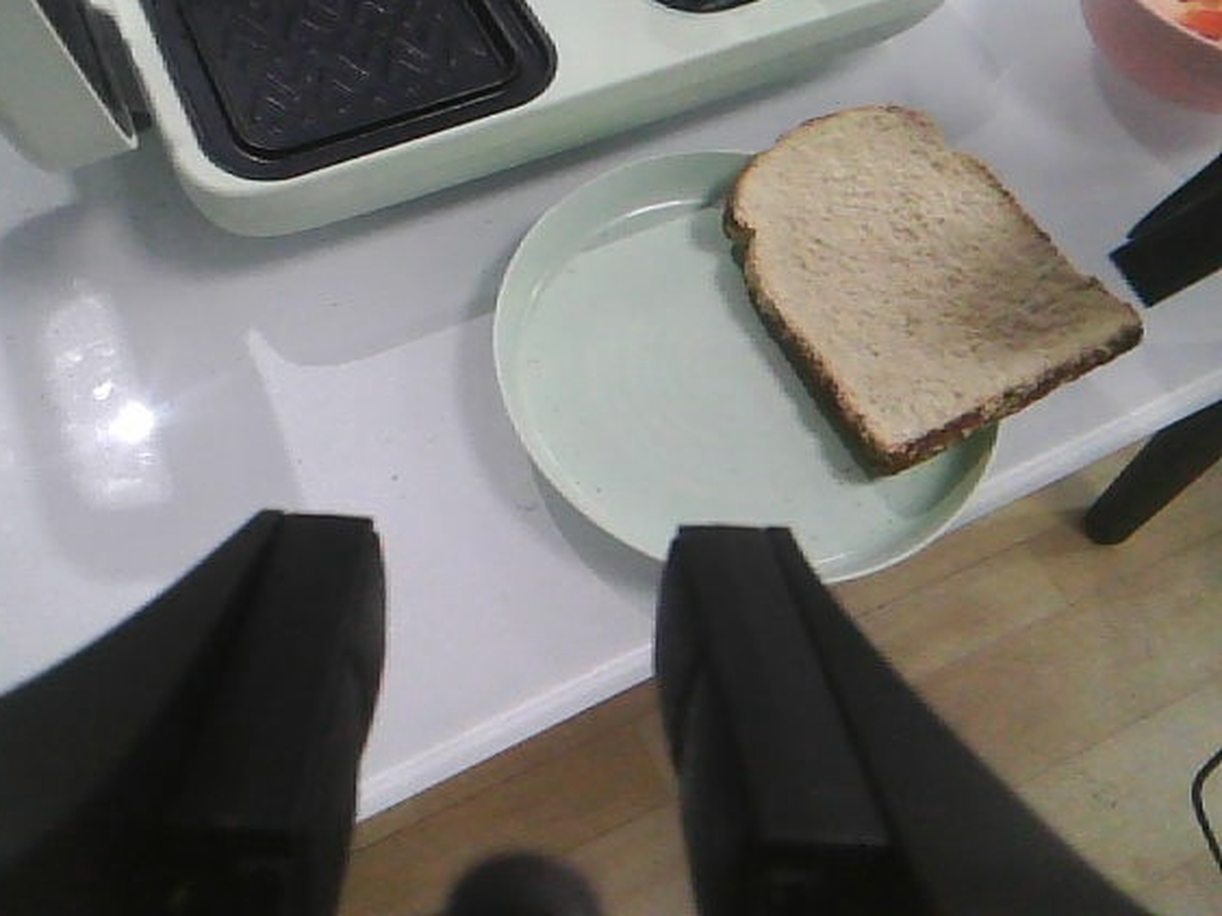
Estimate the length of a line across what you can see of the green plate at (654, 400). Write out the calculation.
Actual size ≈ 17.6 cm
Opposite edges: (548, 210), (876, 570)
Size in the image = √((876 − 548)² + (570 − 210)²) = 487 px
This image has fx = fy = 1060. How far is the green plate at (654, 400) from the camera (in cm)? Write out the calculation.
Depth = focal length × actual size ÷ size in the image = 1060 × 17.6 ÷ 487 = 38.3 cm
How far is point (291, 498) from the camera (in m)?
0.376
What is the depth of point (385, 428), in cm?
39.0
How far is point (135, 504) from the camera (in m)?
0.372
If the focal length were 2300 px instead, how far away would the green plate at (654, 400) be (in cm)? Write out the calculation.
Depth = focal length × actual size ÷ size in the image = 2300 × 17.6 ÷ 487 = 83.1 cm
